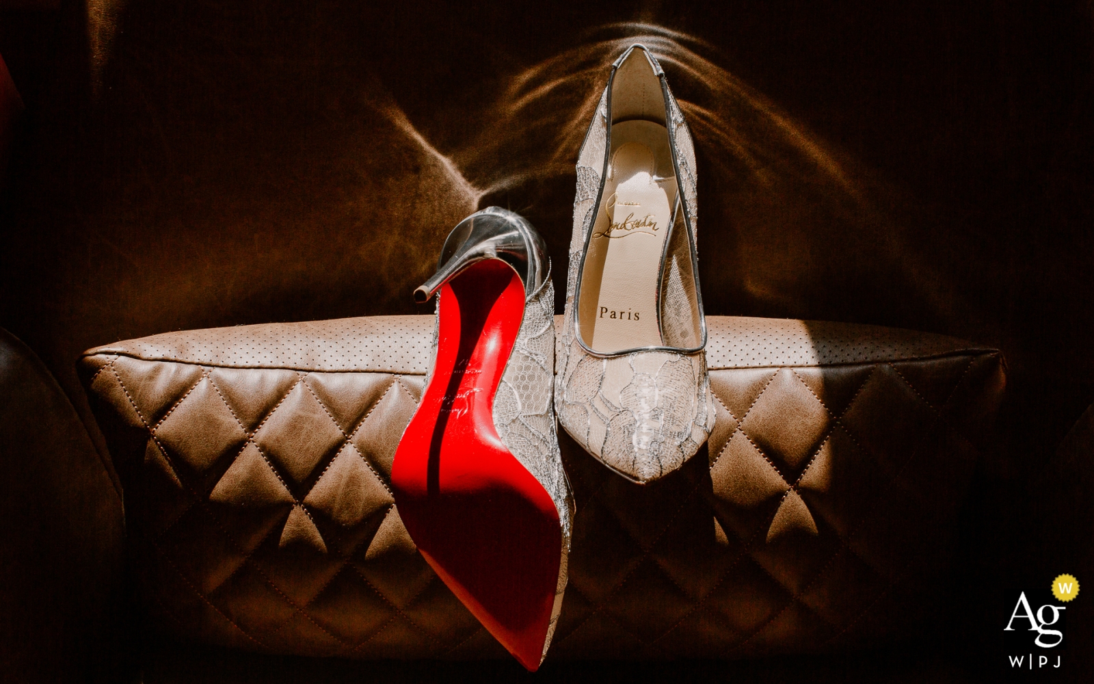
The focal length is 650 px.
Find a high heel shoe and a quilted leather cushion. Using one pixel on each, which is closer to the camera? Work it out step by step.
High heel shoe: pixel (490, 437), depth ≈ 31.5 cm
Quilted leather cushion: pixel (645, 559), depth ≈ 38.7 cm
Depths: 31.5 < 38.7
Closer to the camera: high heel shoe
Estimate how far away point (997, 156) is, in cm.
43.4
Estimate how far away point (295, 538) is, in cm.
38.9
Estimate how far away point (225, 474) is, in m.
0.391
